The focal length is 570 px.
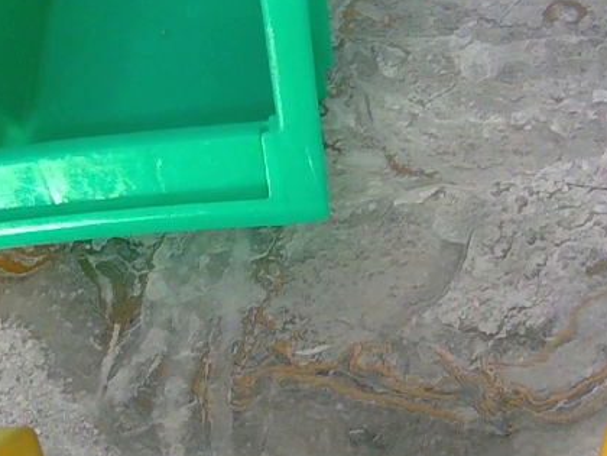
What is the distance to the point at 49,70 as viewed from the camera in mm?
219

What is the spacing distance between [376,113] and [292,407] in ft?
0.327

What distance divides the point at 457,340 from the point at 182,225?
0.085 meters

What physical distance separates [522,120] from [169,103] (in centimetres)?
12.2

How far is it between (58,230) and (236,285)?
2.13 inches

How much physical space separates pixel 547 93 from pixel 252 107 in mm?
99

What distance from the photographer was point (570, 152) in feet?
0.579

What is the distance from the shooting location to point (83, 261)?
19.0 centimetres

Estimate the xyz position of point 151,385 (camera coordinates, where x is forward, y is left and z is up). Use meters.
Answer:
(0.171, 0.046, -0.048)

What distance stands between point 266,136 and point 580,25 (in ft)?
0.411

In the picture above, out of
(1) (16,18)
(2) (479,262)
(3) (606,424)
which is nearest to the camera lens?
(3) (606,424)

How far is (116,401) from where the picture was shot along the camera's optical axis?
0.562ft

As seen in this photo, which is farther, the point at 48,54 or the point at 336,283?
the point at 48,54

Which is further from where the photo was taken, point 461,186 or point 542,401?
point 461,186

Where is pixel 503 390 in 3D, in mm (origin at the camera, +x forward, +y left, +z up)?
(155, -56, -45)

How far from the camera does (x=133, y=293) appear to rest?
0.601ft

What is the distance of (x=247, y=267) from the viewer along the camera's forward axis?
7.09 inches

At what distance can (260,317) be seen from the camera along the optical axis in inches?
6.83

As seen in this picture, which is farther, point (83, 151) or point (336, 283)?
point (336, 283)

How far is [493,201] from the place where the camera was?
0.175m

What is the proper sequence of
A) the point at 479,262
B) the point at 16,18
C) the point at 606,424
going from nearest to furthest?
the point at 606,424 → the point at 479,262 → the point at 16,18

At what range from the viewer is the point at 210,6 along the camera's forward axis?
21.8cm

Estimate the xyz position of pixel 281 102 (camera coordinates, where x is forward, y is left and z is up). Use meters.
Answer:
(0.137, 0.005, 0.030)
